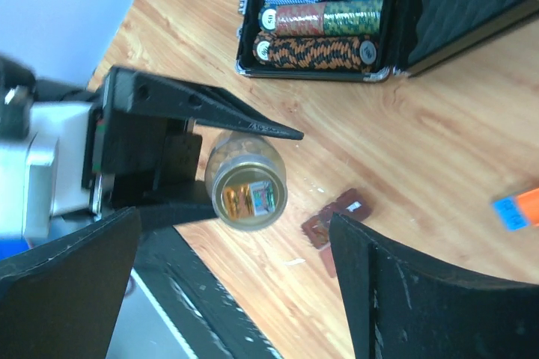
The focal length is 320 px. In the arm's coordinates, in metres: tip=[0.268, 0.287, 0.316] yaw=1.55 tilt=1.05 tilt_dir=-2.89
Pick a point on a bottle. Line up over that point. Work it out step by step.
Bottle: at (245, 176)
Where the gripper would land: (252, 215)
Offset right in the picture ≈ 0.000 m
Offset up in the picture ≈ 0.020 m
Picture right, in the arm's axes = (cos(yaw), sin(yaw)) = (cos(1.55), sin(1.55)) = (0.021, 1.000)
Picture up, in the arm's axes = (-sin(yaw), cos(yaw)) = (-1.000, 0.021)
Move = offset right × picture right + offset up × picture up = 0.000 × (0.021, 1.000) + 0.020 × (-1.000, 0.021) = (-0.020, 0.000) m
Target = tip + move = (0.268, 0.287) + (-0.020, 0.000) = (0.248, 0.287) m
Distance to move = √((-0.020)² + 0.000²) = 0.02000 m
Lined up already (within 0.02 m)? 0.02000 ≥ 0.02, so no
